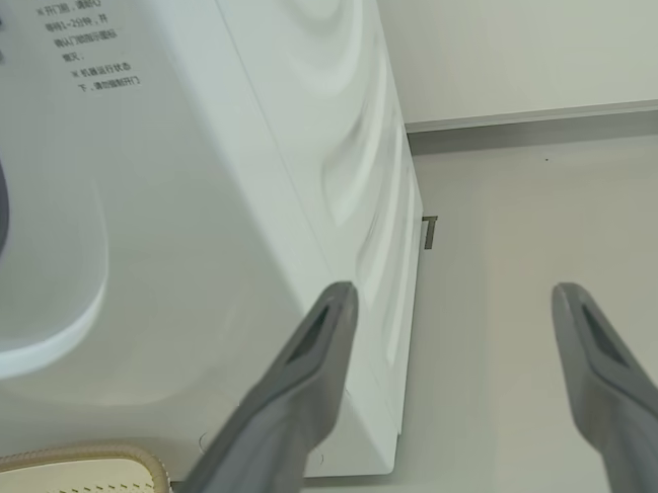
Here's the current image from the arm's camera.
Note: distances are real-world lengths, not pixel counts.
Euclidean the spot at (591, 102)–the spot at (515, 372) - 0.509m
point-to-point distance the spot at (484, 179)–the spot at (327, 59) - 0.503m
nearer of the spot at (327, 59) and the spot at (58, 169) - The spot at (58, 169)
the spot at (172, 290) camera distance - 0.320m
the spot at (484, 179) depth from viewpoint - 0.823m
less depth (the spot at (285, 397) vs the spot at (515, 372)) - The spot at (285, 397)
